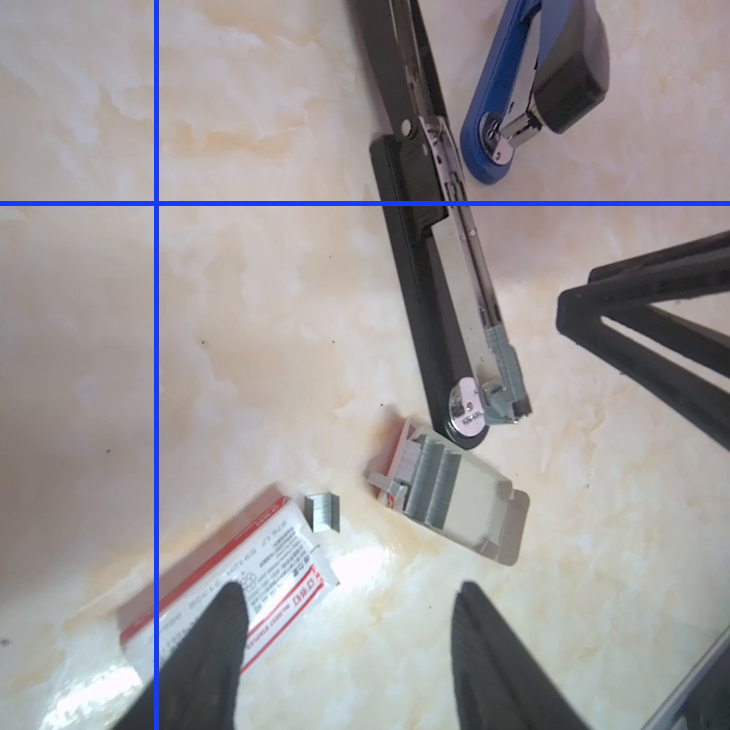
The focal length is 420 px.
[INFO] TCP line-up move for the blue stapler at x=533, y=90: Right 3.7 inches, up 4.4 inches.
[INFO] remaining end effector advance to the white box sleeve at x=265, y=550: 1.9 inches.
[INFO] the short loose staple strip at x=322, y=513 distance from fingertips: 3.3 inches.
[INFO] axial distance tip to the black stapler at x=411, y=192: 5.9 inches.
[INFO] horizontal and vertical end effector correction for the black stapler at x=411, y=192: Right 1.3 inches, up 2.7 inches.
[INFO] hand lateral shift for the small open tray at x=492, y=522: Right 3.2 inches.
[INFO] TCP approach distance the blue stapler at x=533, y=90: 7.1 inches.
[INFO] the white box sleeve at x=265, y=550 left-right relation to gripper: Left.
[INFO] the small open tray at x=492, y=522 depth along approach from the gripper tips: 4.2 inches.
